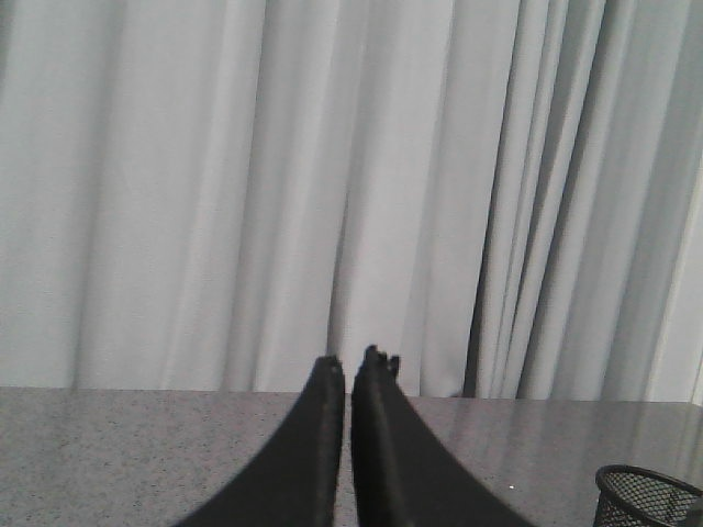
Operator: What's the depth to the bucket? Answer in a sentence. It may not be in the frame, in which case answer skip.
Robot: Its depth is about 39.7 centimetres.
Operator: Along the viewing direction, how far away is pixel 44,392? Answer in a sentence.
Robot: It's 55.6 centimetres away.
